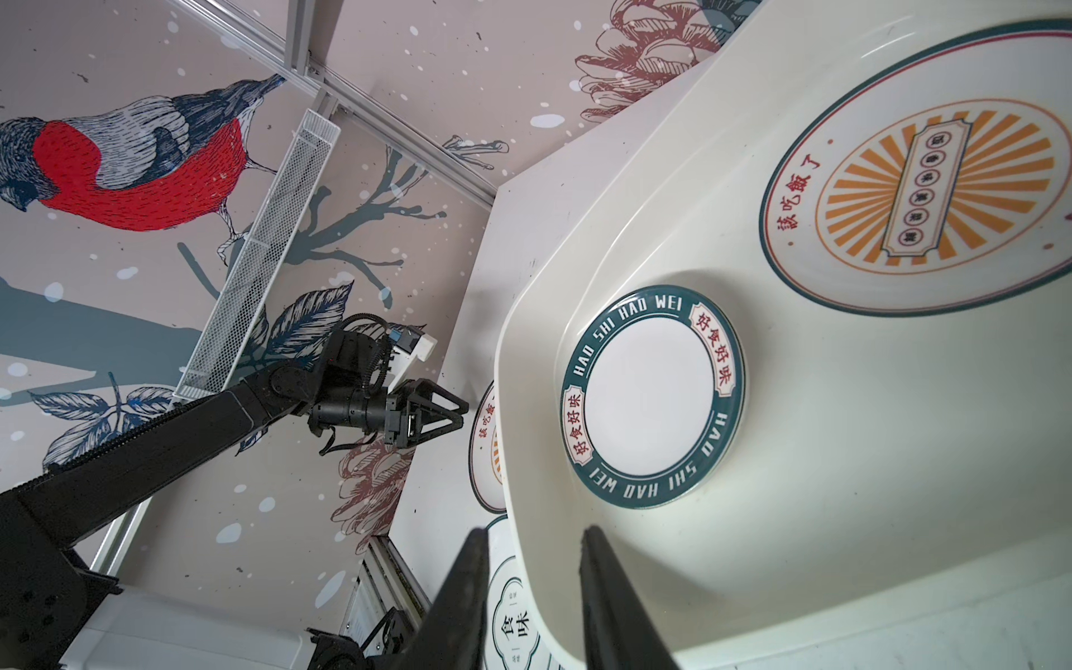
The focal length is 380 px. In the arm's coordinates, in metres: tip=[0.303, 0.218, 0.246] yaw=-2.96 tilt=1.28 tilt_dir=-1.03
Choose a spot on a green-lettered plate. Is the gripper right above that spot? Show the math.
Green-lettered plate: pixel (653, 397)
Going straight down, the gripper lands at: (836, 588)
Gap right in the image: about -0.074 m
Gap up in the image: about 0.135 m
Image right, in the arm's axes = (cos(yaw), sin(yaw)) = (cos(-2.96), sin(-2.96)) = (-0.984, -0.181)
Image up, in the arm's axes = (-sin(yaw), cos(yaw)) = (0.181, -0.984)
Move = gap right * image right + gap up * image up = -0.074 * (-0.984, -0.181) + 0.135 * (0.181, -0.984) = (0.097, -0.119) m
Goal = tip + move = (0.303, 0.218) + (0.097, -0.119) = (0.400, 0.099) m
Length of the move = sqrt(0.097^2 + (-0.119)^2) = 0.154 m
Lined up (within 0.02 m)? 0.154 >= 0.02, so no
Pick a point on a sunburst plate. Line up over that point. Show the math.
Sunburst plate: pixel (939, 190)
Going straight down, the gripper lands at: (836, 588)
Gap right in the image: about 0.142 m
Gap up in the image: about 0.186 m
Image right, in the arm's axes = (cos(yaw), sin(yaw)) = (cos(-2.96), sin(-2.96)) = (-0.984, -0.181)
Image up, in the arm's axes = (-sin(yaw), cos(yaw)) = (0.181, -0.984)
Move = gap right * image right + gap up * image up = 0.142 * (-0.984, -0.181) + 0.186 * (0.181, -0.984) = (-0.106, -0.209) m
Goal = tip + move = (0.303, 0.218) + (-0.106, -0.209) = (0.197, 0.009) m
Length of the move = sqrt((-0.106)^2 + (-0.209)^2) = 0.234 m
Lined up before moving (within 0.02 m)? 0.234 >= 0.02, so no
